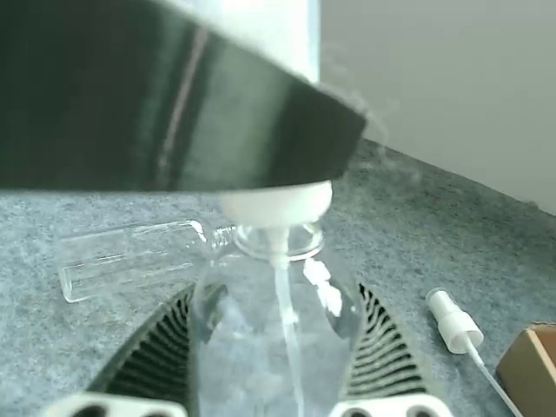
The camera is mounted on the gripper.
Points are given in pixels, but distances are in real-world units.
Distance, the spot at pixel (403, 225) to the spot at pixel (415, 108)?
0.165 m
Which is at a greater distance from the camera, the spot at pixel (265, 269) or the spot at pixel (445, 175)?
the spot at pixel (445, 175)
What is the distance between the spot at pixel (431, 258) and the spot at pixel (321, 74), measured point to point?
0.289 m
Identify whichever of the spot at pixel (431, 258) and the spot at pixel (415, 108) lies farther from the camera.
the spot at pixel (415, 108)
